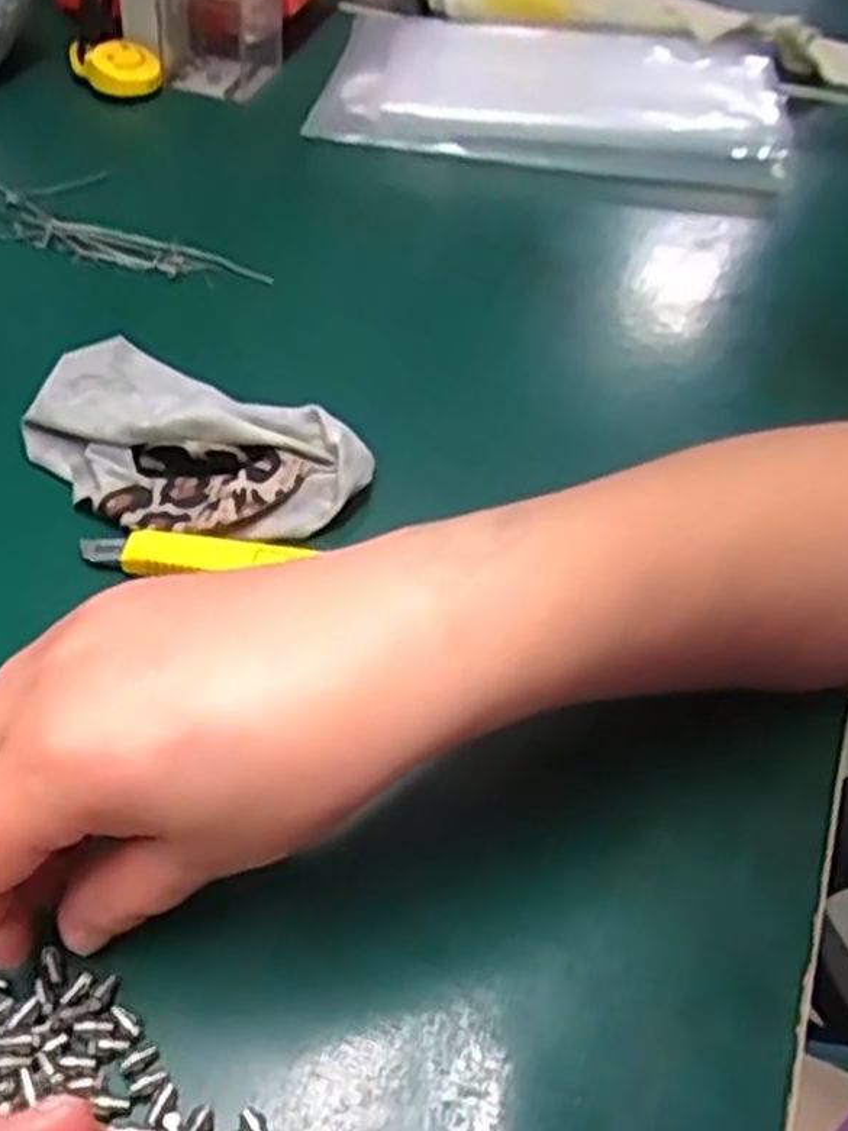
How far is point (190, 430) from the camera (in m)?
0.38
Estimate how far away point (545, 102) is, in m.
0.60
